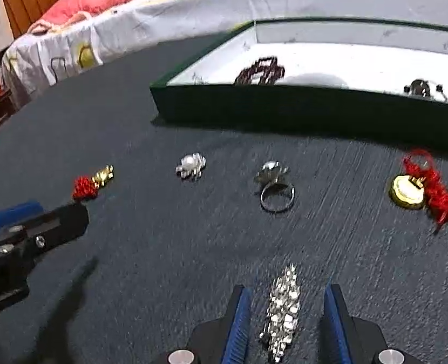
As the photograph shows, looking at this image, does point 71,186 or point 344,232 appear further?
point 71,186

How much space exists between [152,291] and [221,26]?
619mm

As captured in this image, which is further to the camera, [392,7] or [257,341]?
[392,7]

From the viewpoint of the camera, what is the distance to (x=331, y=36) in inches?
14.46

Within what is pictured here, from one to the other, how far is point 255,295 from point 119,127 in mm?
242

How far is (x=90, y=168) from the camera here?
27.5 centimetres

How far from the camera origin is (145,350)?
0.133 meters

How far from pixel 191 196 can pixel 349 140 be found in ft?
0.362

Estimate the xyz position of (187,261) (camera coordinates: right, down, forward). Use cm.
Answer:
(-2.0, 4.0, 16.7)

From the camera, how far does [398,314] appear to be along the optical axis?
4.48 inches

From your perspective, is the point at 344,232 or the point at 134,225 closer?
the point at 344,232

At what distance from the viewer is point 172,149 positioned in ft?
0.850

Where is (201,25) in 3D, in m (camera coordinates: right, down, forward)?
(-0.061, -0.341, 0.671)

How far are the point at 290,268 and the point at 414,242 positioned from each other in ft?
0.203

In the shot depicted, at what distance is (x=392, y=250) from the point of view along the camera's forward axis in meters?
0.138

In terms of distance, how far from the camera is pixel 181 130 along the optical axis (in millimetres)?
279

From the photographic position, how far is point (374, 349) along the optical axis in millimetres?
74
